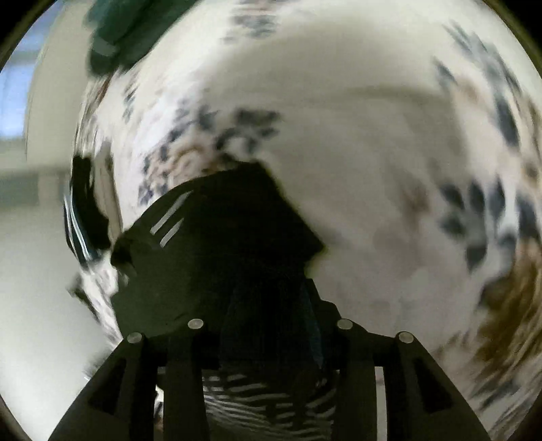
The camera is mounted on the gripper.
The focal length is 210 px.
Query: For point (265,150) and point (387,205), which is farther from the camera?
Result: point (265,150)
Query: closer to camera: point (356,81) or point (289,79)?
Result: point (356,81)
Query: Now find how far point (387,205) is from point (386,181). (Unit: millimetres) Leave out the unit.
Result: 16
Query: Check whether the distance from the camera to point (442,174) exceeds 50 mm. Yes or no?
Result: yes
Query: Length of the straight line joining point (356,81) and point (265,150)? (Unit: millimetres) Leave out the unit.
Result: 95
